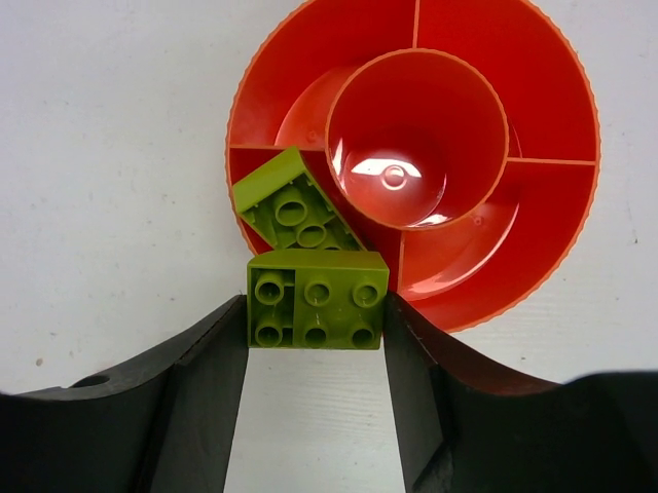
Checking the surface at 37,154 against the surface at 553,28, the farther from the camera turns out to be the surface at 37,154.
The camera's distance to the surface at 537,89 is greater than its distance to the surface at 338,344 by 0.040 m.
The surface at 333,420 appears at a camera distance of 0.263 m.
From the look of it, the surface at 563,380 is 0.251 m from the camera.
The photo places the surface at 619,179 at a depth of 0.244 m.
A straight line from the surface at 37,154 to the surface at 333,420 would be 0.266 m long.
In the real scene, the surface at 619,179 and the surface at 553,28 are separated by 0.135 m, point to point.
Between the surface at 563,380 and the surface at 537,89, the distance is 0.177 m.
